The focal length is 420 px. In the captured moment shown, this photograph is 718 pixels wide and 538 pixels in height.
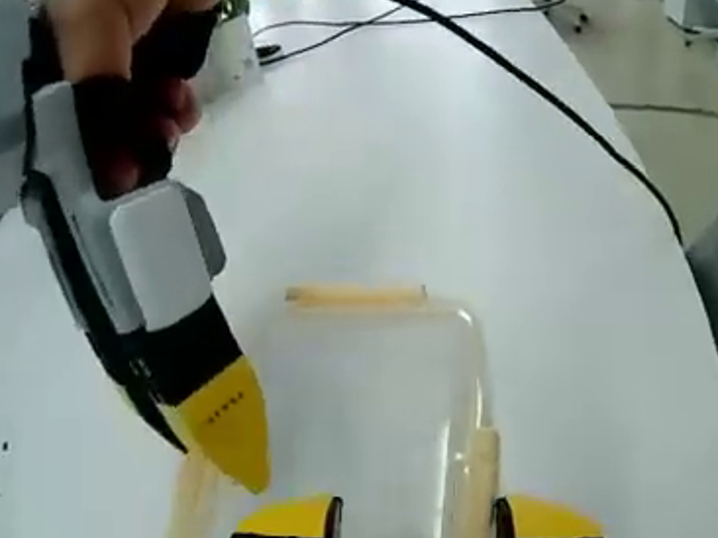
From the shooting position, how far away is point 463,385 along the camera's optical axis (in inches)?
8.10

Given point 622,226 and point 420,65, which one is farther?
point 420,65

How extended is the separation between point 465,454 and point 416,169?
0.743ft

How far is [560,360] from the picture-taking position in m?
0.198

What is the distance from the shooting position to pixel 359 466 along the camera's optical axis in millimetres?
194

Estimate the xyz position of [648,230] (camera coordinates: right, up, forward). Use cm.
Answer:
(19.4, 3.1, 23.1)

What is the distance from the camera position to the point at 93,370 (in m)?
0.299

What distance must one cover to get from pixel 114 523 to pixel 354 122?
40.8cm

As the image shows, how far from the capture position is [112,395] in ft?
0.900

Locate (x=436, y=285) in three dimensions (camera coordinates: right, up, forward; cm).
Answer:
(4.7, -1.0, 25.1)

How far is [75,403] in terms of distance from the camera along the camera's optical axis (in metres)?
0.282

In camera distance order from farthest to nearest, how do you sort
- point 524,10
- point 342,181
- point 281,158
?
1. point 524,10
2. point 281,158
3. point 342,181

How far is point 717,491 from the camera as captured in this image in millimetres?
123

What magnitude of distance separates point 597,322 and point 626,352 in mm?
25

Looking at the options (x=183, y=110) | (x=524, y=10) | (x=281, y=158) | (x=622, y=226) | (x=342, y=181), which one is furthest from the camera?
(x=524, y=10)

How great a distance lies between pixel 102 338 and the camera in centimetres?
13.0

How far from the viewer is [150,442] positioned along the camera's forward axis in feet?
0.781

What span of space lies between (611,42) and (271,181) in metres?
2.843

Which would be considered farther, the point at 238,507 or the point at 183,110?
the point at 238,507

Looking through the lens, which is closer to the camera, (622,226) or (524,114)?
(622,226)

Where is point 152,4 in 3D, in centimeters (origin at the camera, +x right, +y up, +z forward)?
(-5.6, 6.8, 8.1)

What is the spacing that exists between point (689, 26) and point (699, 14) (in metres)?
0.141

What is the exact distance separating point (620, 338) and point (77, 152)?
24.8cm
